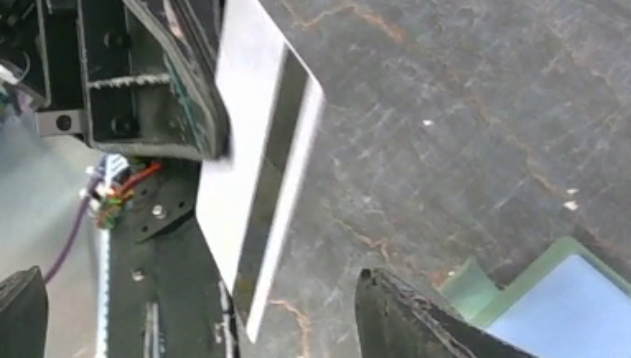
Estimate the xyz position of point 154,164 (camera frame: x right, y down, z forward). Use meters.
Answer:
(-0.138, -0.013, 0.592)

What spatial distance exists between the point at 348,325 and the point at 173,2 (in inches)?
9.39

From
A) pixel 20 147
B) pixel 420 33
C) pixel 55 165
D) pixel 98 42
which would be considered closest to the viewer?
pixel 98 42

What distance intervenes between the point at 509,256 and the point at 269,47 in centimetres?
24.0

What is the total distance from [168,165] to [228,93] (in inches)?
15.84

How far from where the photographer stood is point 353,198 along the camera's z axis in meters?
0.454

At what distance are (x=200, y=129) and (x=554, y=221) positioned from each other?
22.6 cm

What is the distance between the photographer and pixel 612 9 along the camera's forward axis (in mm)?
413

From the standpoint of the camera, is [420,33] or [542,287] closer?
[542,287]

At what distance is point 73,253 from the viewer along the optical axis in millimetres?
616

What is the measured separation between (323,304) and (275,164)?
0.875 feet

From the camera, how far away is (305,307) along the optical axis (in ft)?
1.415

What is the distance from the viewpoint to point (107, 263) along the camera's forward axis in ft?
1.875

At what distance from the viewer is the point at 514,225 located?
37.8 cm

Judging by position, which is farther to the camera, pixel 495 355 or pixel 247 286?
pixel 247 286

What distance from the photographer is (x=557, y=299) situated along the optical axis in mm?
335

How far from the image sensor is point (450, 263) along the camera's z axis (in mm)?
388

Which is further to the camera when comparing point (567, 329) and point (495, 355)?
point (567, 329)

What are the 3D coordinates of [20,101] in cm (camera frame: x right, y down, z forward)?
(-37.9, -10.0, 87.4)

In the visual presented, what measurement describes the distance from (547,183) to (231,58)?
0.239m

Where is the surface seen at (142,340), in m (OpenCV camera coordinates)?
(-0.125, 0.116, 0.496)

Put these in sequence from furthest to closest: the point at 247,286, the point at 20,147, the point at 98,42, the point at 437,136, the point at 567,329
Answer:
the point at 20,147, the point at 437,136, the point at 567,329, the point at 98,42, the point at 247,286

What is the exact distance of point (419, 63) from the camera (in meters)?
0.479
